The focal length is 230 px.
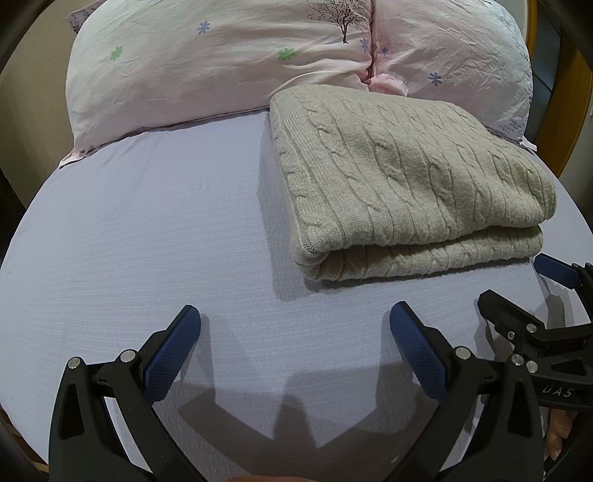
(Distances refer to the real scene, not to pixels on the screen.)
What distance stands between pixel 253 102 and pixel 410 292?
27.3 cm

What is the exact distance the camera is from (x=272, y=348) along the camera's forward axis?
0.106 m

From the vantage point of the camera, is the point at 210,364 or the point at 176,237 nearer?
the point at 210,364

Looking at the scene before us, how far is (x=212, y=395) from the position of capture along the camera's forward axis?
0.291ft

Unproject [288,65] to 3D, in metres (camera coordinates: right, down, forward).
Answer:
(-0.011, -0.222, 0.224)

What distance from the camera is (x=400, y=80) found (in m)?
0.259

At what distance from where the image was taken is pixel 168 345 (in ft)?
0.243

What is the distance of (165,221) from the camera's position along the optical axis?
15.6 centimetres

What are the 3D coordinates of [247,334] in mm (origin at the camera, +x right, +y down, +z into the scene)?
(-26, 48, 110)

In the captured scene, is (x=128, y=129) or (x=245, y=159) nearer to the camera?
(x=245, y=159)

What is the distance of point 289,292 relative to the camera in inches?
4.93

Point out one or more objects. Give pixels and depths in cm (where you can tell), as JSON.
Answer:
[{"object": "beige cable-knit sweater", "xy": [408, 178]}, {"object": "lilac bed sheet", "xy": [148, 241], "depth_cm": 14.5}]

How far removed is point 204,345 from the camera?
10.5 cm

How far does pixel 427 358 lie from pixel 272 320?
7.8 cm

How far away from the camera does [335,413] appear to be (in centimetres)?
8.4

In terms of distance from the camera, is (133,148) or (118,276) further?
(133,148)

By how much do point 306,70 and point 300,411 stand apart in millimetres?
335

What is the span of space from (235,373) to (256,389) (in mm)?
13
